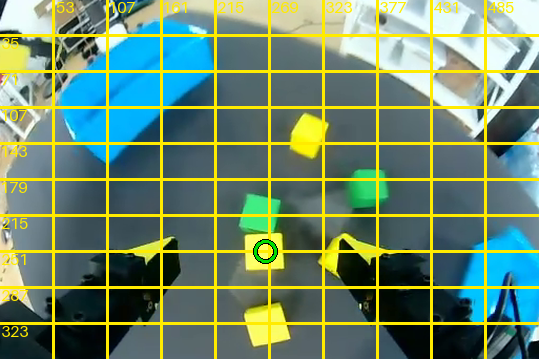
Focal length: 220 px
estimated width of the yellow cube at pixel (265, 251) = 1.2 in
